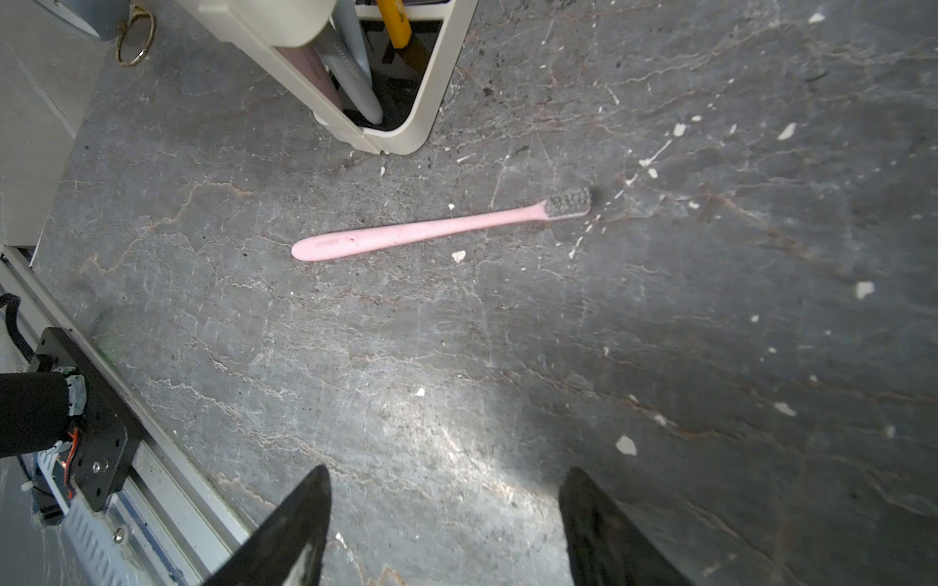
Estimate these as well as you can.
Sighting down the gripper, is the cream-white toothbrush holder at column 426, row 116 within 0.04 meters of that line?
Nope

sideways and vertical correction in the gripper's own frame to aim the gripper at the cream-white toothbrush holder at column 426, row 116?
1.6 centimeters left / 8.8 centimeters up

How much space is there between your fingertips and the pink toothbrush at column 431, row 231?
12.0 centimeters

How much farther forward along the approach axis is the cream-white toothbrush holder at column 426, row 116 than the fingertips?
14.9 centimeters

